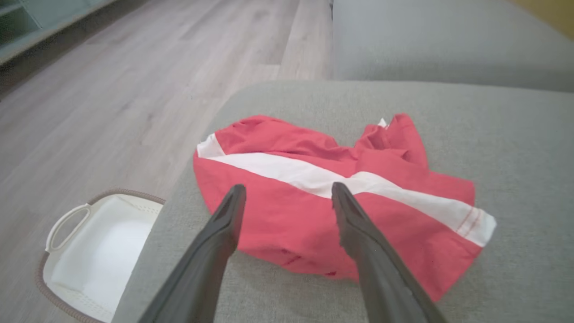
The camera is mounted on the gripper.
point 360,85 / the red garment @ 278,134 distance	0.193 meters
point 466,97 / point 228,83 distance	0.990 meters
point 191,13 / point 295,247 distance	2.281 meters
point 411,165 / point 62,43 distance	2.514 meters
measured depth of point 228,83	1.061 meters
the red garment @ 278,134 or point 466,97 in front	the red garment @ 278,134
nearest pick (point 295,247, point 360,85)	point 295,247
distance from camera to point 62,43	1.579 meters
